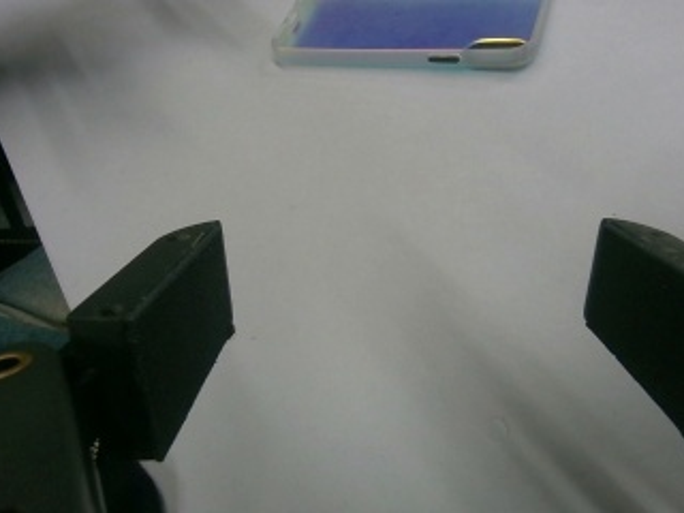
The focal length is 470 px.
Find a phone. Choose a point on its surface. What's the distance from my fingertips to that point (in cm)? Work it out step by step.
Where the fingertips would meet: pixel (412, 283), depth ~ 11.2 cm
Phone: pixel (477, 35), depth ~ 24.0 cm
Ahead = object depth - fingertip depth = 24.0 - 11.2 = 12.8 cm
Right of the fingertips ~ 4.4 cm
Down from the fingertips ~ -12.1 cm
Straight-line distance = sqrt(ahead**2 + right**2 + down**2) = sqrt(12.8**2 + 4.4**2 + (-12.1)**2) = 18.2 cm
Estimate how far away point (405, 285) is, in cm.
17.4
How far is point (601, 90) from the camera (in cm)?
20.3
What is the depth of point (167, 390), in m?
0.074
